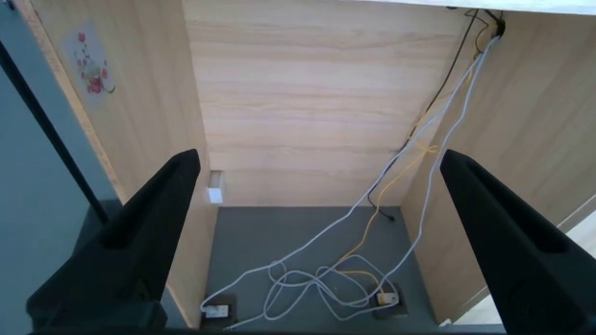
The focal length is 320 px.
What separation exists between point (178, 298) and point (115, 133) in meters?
0.457

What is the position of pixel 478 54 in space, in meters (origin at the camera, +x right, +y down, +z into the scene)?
(0.443, -0.277, 0.810)

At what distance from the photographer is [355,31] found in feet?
2.583

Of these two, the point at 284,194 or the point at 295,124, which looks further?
the point at 284,194

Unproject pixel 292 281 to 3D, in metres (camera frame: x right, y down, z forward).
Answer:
(-0.016, 0.376, 1.063)

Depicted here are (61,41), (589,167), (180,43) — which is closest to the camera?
(61,41)

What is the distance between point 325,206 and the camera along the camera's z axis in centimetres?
124.9

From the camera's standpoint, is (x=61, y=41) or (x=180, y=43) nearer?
(x=61, y=41)

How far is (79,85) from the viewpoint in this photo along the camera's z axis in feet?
1.204

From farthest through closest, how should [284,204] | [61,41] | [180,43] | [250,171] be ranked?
[284,204]
[250,171]
[180,43]
[61,41]

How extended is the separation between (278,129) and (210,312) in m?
0.587

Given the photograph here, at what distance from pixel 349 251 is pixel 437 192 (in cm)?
35.6

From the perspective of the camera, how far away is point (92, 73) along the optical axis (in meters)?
0.389

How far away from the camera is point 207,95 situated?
877 mm

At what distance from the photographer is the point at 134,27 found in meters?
0.492

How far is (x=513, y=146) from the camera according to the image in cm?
72.9

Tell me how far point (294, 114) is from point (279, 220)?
43.6 cm

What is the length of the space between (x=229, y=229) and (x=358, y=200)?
487 millimetres

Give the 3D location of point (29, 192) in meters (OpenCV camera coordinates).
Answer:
(-1.111, 0.103, 1.373)

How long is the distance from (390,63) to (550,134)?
0.385 metres

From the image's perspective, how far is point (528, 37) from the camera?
2.285 feet

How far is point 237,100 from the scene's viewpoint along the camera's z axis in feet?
2.936

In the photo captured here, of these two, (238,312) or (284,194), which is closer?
(238,312)
